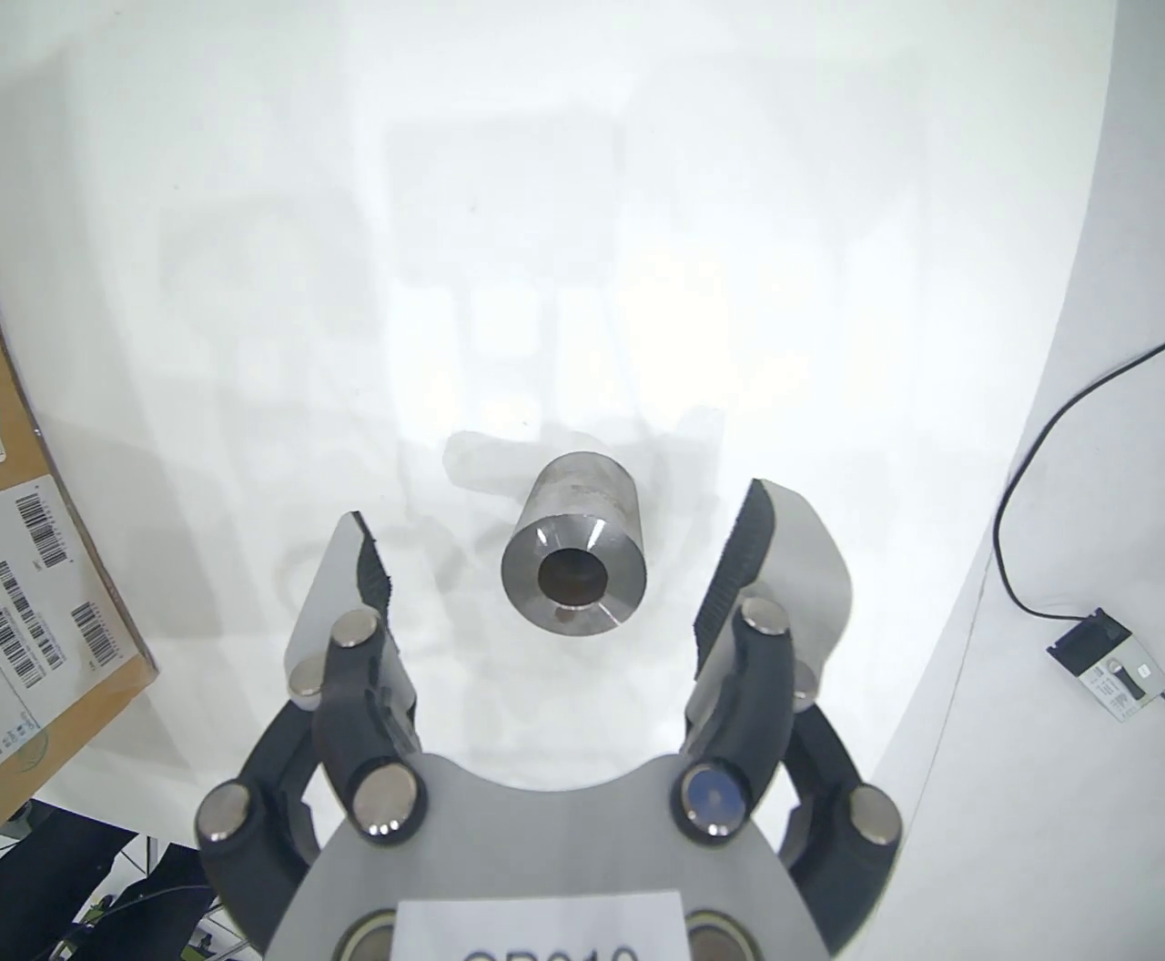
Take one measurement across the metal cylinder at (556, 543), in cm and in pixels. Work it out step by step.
Actual span ~ 3.3 cm
Edges: (508, 543), (642, 543)
Apparent span = 642 - 508 = 134 px
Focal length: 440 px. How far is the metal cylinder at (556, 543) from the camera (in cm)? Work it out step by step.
Depth = focal length * actual span / apparent span = 440 * 3.3 / 134 = 10.8 cm
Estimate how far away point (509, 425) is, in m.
0.150
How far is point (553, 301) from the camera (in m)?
0.132
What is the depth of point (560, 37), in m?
0.105
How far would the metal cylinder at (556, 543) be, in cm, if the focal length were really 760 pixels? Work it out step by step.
Depth = focal length * actual span / apparent span = 760 * 3.3 / 134 = 18.7 cm
